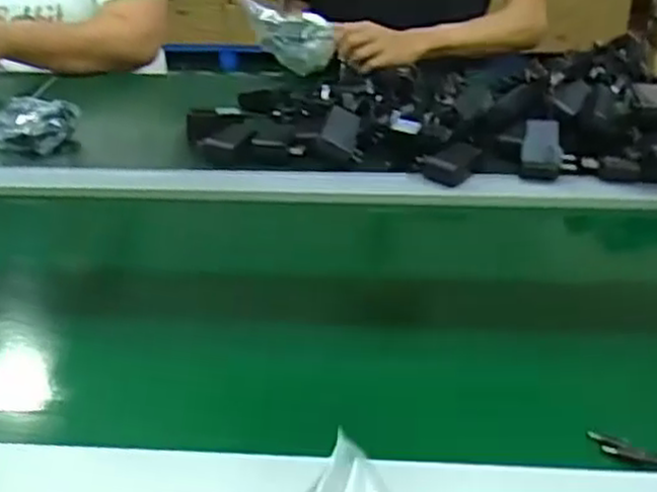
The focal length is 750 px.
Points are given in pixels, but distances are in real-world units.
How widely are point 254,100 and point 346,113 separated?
0.623ft

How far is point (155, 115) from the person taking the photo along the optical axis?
1340 millimetres

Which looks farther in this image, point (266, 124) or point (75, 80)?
point (75, 80)

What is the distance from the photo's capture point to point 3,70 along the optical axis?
4.295 ft

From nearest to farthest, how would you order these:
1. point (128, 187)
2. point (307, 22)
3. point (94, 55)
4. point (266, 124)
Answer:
1. point (128, 187)
2. point (266, 124)
3. point (307, 22)
4. point (94, 55)

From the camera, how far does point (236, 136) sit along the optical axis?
3.163ft

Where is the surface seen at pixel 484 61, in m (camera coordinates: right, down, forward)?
(0.271, -0.323, 1.319)

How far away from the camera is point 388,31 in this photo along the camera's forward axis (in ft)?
3.827

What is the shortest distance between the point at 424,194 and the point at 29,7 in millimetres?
838

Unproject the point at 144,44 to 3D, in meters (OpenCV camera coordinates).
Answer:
(-0.335, -0.369, 1.340)

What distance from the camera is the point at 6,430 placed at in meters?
2.634

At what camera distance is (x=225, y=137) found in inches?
38.00

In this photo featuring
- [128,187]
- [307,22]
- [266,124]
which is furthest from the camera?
[307,22]

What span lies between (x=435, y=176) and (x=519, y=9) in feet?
1.867

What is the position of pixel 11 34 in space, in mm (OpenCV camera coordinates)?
(-520, -347, 1194)

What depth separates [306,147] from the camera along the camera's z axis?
3.026 ft

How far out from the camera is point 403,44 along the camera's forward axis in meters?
1.173

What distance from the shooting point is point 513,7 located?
131.0cm

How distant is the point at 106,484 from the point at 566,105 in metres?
0.675

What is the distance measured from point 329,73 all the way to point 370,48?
0.077 m

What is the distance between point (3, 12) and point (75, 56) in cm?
16.4

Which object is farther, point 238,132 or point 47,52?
point 47,52

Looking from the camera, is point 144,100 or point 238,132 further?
point 144,100
